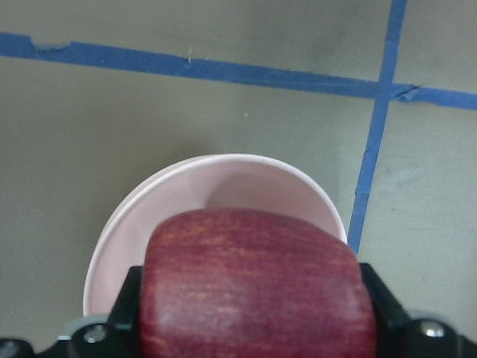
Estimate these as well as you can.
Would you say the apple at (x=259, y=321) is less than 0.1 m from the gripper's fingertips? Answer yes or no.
Yes
